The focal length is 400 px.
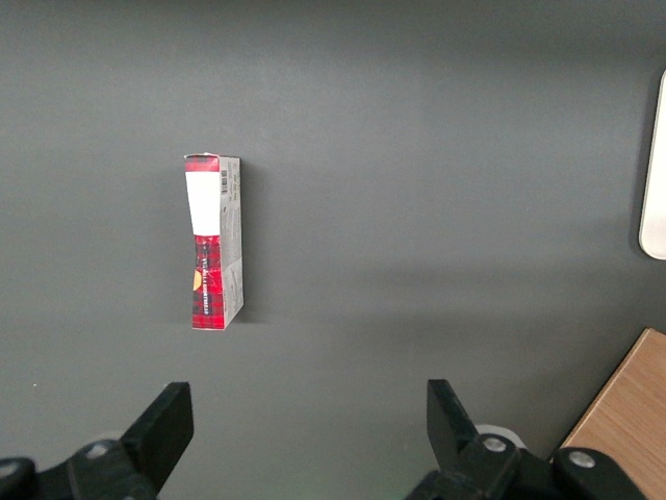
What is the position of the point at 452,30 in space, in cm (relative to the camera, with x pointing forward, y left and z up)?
(49.1, -14.2, 27.5)

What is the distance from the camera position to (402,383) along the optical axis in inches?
23.52

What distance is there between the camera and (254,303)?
567 mm

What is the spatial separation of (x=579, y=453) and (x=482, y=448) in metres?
0.022

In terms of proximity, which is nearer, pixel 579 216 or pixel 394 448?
pixel 579 216

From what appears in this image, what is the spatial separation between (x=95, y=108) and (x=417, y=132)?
410 millimetres

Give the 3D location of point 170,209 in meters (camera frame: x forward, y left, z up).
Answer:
(0.534, 0.220, 0.060)

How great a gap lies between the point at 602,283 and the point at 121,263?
2.194ft

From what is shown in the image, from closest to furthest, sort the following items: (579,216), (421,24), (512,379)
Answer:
(421,24) → (579,216) → (512,379)

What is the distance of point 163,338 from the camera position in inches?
22.62

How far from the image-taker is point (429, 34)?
19.36 inches

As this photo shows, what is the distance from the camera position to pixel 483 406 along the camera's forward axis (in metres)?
0.614

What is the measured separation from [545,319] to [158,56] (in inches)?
24.53

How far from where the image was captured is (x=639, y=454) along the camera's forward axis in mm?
513

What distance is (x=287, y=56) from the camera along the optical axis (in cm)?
49.7

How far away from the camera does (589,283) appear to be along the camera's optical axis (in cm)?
56.3

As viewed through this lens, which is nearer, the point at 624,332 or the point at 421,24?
the point at 421,24

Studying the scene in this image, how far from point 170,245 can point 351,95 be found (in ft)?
1.016

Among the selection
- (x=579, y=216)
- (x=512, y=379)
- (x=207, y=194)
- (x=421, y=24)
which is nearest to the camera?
(x=207, y=194)

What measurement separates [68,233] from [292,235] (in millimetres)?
303

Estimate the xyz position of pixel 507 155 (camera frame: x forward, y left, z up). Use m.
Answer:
(0.523, -0.223, 0.130)

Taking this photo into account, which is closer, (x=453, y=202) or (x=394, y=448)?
(x=453, y=202)

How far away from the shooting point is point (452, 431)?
0.107 meters
